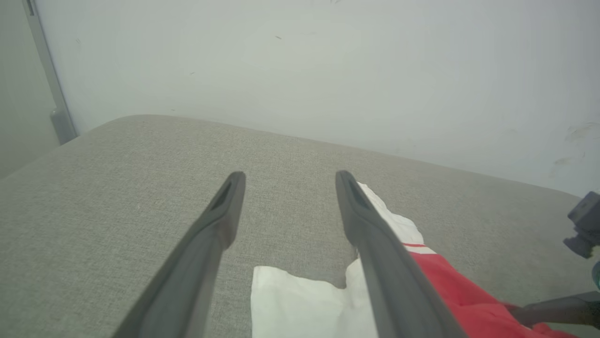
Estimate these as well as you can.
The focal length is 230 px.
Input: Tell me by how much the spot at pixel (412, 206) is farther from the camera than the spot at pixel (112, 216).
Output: 3.6 inches
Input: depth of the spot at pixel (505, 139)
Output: 23.8 inches
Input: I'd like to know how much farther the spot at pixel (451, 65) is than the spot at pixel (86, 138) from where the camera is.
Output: 6.5 inches
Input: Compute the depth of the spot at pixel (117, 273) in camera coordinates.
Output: 7.4 inches
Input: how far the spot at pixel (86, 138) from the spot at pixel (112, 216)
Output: 8.6 inches
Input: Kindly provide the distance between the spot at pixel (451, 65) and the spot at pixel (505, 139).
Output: 10.8 inches
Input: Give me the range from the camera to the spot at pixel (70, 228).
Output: 8.5 inches
